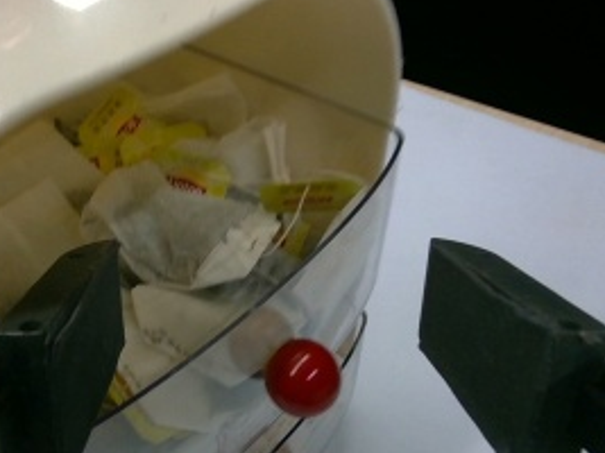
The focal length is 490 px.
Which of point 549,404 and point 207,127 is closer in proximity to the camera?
point 549,404

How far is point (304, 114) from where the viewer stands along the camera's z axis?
0.506 feet

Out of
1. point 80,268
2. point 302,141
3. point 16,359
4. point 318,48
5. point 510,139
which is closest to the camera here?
point 16,359

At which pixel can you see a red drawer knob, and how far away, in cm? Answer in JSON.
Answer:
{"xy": [302, 377], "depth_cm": 10.2}

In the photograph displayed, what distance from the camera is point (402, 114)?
43.9cm

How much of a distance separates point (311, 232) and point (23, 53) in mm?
87

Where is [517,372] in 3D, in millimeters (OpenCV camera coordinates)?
(31, 22, 77)

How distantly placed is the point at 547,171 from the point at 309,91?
29.1cm

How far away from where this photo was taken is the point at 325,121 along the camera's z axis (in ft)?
0.495

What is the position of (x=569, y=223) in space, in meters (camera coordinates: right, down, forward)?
(0.171, -0.002, 0.345)

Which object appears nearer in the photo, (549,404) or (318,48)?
(549,404)

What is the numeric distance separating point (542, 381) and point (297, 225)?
7.6cm

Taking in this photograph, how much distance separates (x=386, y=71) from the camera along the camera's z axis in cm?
12.7

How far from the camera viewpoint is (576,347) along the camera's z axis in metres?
0.071

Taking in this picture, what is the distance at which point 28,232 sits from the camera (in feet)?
0.498

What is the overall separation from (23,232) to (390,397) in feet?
0.629

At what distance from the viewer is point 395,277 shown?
1.020ft

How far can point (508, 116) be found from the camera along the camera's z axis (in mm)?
434
